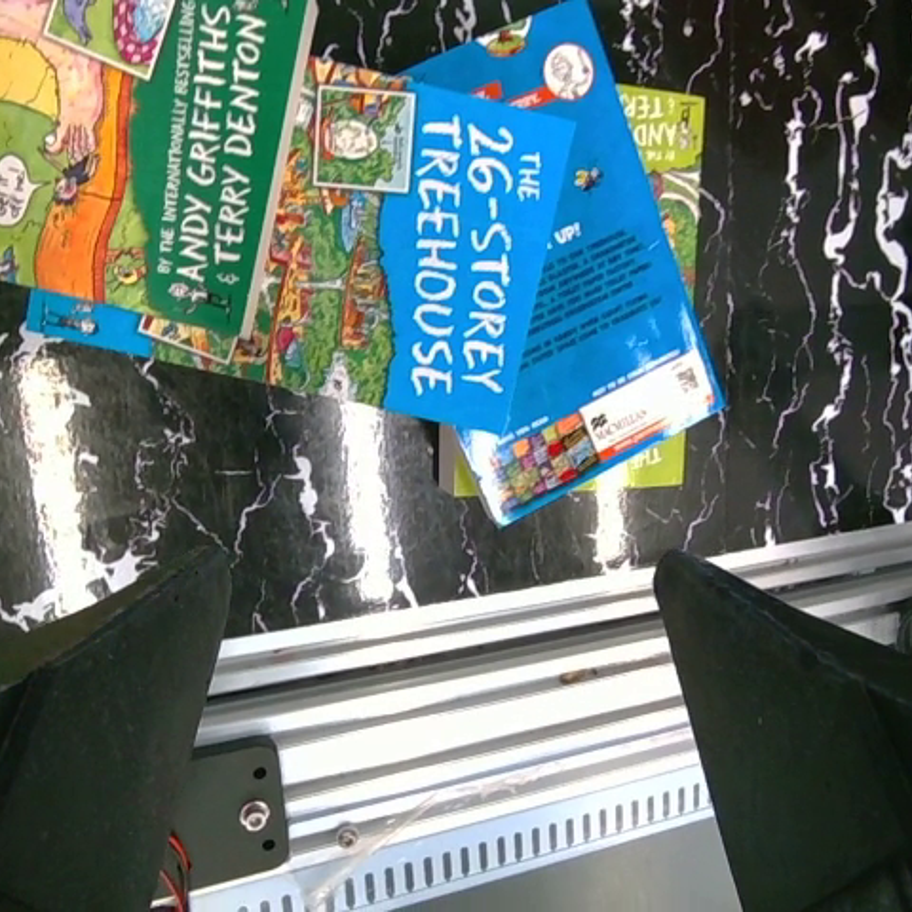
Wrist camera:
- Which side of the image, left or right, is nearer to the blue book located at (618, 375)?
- right
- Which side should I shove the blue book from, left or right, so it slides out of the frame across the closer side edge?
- left
